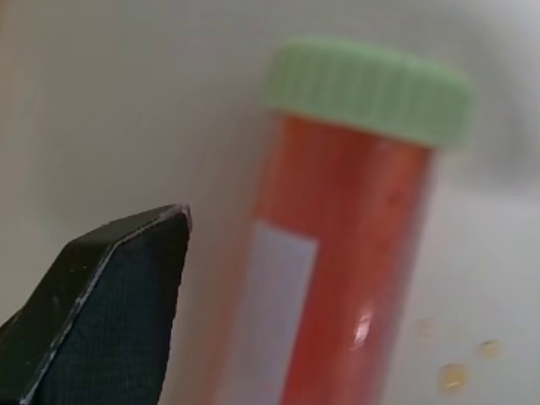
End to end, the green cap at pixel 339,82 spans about 0.04 m.
